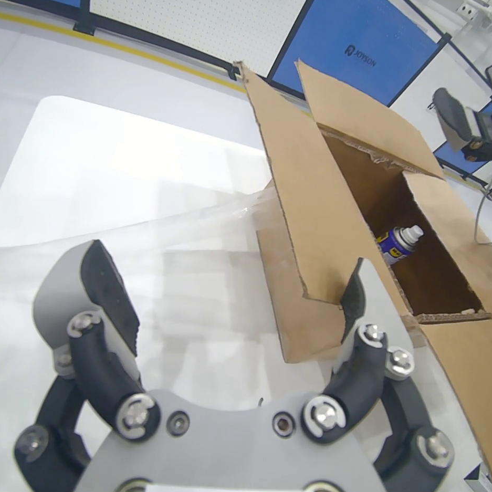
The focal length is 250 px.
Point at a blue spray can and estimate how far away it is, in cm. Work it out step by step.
Location: (396, 244)
Edges: (394, 228), (409, 254)
Span in the image = √((409 - 394)² + (254 - 228)²) = 30 px
True span ≈ 4.3 cm
Distance from the camera = focal length × true span / span in the image = 250 × 4.3 / 30 = 35.8 cm
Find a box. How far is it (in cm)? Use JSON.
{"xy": [354, 171], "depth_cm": 35.3}
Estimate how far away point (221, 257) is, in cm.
33.9
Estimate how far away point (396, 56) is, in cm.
213.4
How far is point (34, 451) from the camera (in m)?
0.055
